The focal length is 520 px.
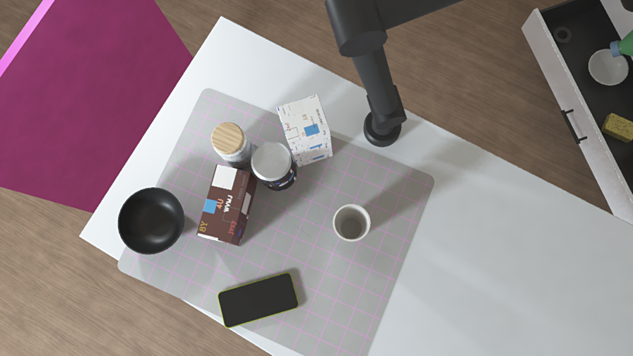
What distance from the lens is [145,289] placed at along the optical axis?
1741 millimetres

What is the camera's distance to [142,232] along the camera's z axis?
1.03m

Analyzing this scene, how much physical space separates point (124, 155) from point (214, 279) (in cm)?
71.7

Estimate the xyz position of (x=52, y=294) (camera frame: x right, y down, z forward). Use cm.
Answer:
(-89.8, 39.5, 175.7)

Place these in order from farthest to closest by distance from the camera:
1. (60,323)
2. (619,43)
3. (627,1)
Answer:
1. (60,323)
2. (619,43)
3. (627,1)

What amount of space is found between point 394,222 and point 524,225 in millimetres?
248

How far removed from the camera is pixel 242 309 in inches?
38.67

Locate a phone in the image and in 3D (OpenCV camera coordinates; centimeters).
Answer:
[258,299], at (-11.1, 23.2, 98.4)

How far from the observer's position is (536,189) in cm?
100.4

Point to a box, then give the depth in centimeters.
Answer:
(306, 130), 85.9 centimeters

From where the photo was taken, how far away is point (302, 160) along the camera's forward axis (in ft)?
3.29

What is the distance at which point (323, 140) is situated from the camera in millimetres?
919

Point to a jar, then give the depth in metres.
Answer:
[232, 145], 0.924 metres

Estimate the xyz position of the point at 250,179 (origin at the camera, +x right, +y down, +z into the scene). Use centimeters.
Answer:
(-12.4, 0.2, 97.0)

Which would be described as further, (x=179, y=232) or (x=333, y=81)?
(x=333, y=81)

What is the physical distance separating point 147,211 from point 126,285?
83.0 centimetres

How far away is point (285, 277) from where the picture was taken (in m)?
0.99

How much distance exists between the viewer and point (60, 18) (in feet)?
3.46

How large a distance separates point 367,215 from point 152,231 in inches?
17.13

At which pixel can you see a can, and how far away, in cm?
(274,166), 93.1 cm

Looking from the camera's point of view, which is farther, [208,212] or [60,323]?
[60,323]
